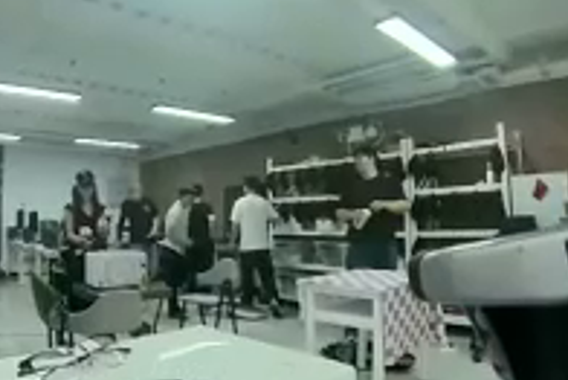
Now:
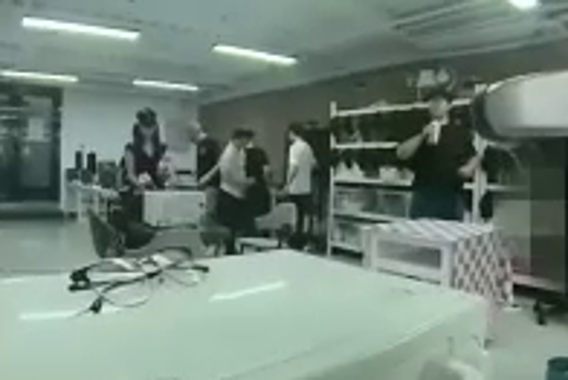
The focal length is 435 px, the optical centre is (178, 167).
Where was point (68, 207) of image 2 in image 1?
[9, 266]
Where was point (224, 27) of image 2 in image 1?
[162, 89]
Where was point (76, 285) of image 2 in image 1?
[21, 372]
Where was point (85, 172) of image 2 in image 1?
[27, 231]
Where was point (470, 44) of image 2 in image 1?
[396, 100]
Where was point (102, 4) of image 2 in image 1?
[45, 66]
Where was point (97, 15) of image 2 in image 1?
[39, 77]
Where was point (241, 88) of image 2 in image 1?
[180, 146]
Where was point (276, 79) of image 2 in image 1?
[214, 137]
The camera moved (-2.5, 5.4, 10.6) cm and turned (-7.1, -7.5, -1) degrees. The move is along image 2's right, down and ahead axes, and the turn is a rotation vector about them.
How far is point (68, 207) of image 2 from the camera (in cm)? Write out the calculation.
Match in image 1: (9, 266)
Lens distortion: too large to triangulate
Depth ≈ 517.1 cm
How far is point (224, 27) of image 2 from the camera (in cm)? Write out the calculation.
Match in image 1: (162, 89)
Lens distortion: small
With the camera's turn undone = (162, 89) rotated by (7.1, 7.5, 1) degrees = (221, 32)
Shift in y = 32 - 27 = 5 px, too small to triangulate
Depth ≈ 504.0 cm
